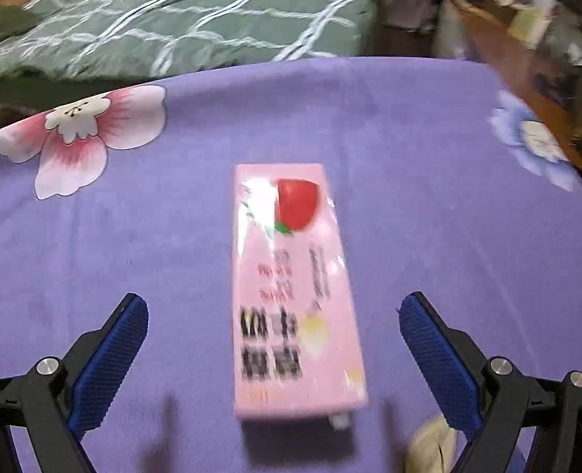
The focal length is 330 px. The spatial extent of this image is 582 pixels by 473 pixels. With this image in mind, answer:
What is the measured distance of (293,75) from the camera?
25.8 cm

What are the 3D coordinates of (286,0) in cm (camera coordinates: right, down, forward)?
(-0.2, -82.0, 91.9)

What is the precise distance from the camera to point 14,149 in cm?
19.9

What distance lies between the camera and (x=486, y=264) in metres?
0.190

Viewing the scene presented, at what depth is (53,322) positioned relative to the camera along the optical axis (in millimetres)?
145

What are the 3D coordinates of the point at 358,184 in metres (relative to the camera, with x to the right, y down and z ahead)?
(0.047, -0.035, 0.218)

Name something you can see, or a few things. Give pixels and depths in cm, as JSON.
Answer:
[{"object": "purple floral tablecloth", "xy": [457, 233], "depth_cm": 20.2}, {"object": "pink strawberry-print carton", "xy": [294, 286], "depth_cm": 12.9}]

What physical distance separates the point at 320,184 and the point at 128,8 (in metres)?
1.266

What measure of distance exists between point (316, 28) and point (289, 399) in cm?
89.1

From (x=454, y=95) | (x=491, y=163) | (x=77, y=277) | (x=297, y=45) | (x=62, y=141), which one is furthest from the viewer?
(x=297, y=45)

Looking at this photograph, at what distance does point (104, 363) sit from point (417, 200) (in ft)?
0.680

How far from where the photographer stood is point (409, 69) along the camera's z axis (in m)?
0.289

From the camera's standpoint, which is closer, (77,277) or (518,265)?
(77,277)

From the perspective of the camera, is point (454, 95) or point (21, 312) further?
point (454, 95)

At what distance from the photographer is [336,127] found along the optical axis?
247 millimetres

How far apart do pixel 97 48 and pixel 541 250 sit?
1.043 m

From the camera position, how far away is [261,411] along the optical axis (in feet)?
0.336

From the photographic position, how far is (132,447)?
11.8 centimetres
